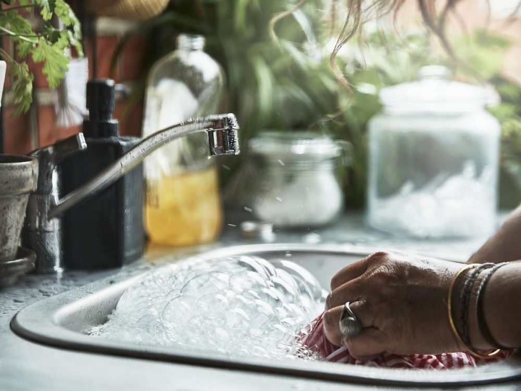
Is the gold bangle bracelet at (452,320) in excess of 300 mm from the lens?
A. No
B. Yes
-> B. Yes
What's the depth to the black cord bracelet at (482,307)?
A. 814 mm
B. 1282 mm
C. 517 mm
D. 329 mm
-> A. 814 mm
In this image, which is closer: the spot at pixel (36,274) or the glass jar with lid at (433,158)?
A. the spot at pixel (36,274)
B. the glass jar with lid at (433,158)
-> A. the spot at pixel (36,274)
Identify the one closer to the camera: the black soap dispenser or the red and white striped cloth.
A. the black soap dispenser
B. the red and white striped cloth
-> B. the red and white striped cloth
